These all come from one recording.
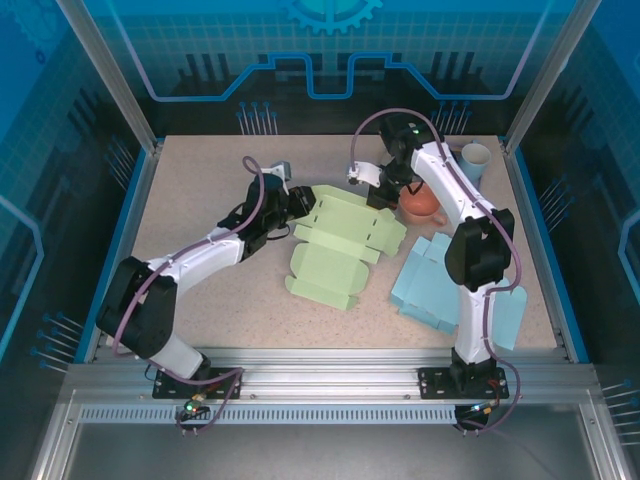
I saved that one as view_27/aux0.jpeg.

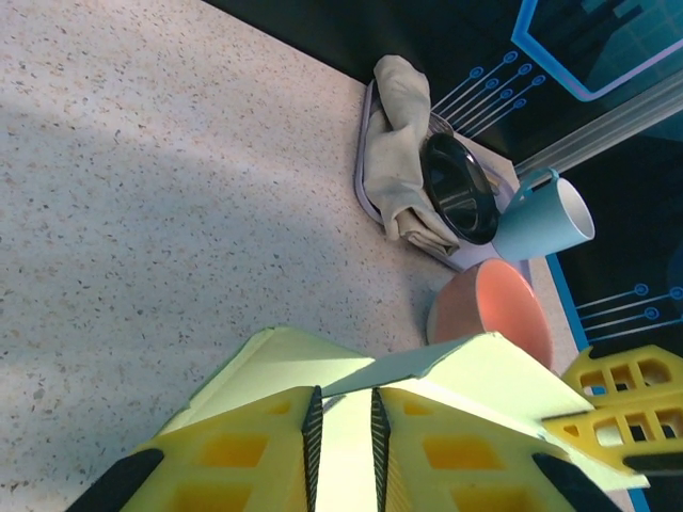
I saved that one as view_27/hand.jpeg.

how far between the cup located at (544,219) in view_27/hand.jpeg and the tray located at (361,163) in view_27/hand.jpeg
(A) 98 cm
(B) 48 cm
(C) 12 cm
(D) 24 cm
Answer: D
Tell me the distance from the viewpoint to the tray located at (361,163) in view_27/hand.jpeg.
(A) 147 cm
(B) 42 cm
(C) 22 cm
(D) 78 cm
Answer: B
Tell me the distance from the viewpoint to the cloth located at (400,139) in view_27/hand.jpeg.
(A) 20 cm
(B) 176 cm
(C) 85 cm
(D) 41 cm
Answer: D
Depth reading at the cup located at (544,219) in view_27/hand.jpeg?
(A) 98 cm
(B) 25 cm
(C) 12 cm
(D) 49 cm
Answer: D
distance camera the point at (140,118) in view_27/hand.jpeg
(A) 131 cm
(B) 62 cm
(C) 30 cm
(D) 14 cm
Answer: C
